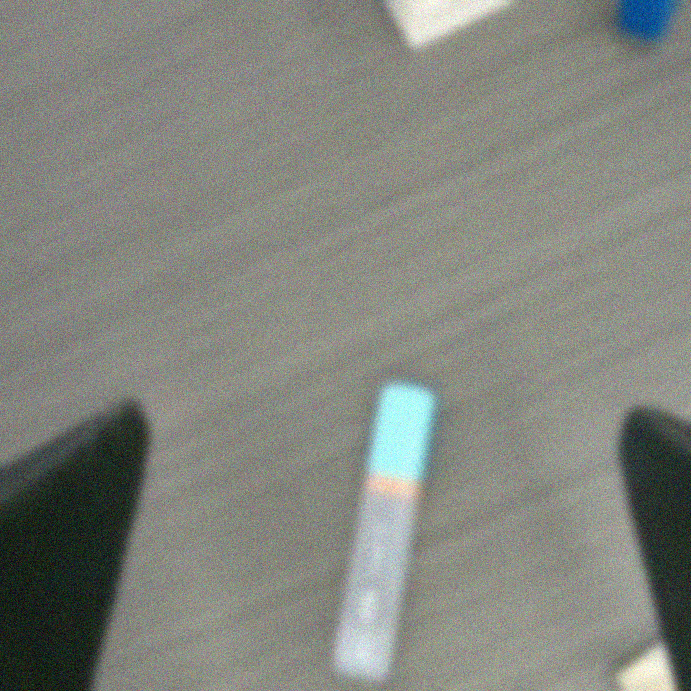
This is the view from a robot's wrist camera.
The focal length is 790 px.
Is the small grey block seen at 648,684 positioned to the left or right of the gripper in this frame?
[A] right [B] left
A
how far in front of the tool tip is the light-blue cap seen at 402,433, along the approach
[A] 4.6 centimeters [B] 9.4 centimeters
B
